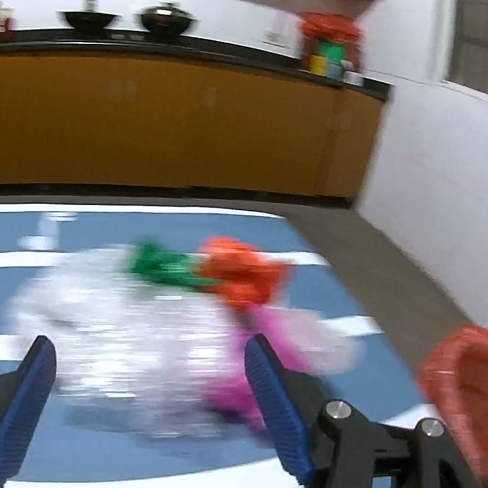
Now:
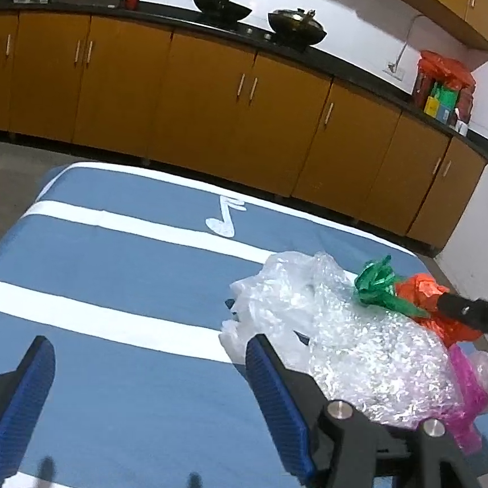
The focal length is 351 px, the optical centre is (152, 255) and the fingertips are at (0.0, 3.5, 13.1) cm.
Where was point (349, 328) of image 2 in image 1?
[122, 312]
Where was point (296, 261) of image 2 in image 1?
[91, 258]
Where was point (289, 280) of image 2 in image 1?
[69, 278]
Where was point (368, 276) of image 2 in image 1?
[135, 256]
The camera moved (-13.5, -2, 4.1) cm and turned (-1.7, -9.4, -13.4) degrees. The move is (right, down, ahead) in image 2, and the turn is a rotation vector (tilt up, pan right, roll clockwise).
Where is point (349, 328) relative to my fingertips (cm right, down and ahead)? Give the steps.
Same point in image 1: (122, 312)
Lens distortion: too large to triangulate
Estimated depth ≈ 22.6 cm
Right of the camera ≈ 14.5 cm
Down from the camera ≈ 5.4 cm
Offset = (right, down, depth) - fingertips = (14.5, 5.4, 22.6) - (0.0, 3.5, 13.1) = (14.5, 1.9, 9.5) cm
Is that point where the fingertips would close? no
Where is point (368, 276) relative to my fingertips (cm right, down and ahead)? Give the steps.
Same point in image 1: (135, 256)
Lens distortion: too large to triangulate
Estimated depth ≈ 23.8 cm
Right of the camera ≈ 16.9 cm
Down from the camera ≈ 1.6 cm
Offset = (right, down, depth) - fingertips = (16.9, 1.6, 23.8) - (0.0, 3.5, 13.1) = (16.9, -1.9, 10.7) cm
Is that point where the fingertips would close? no
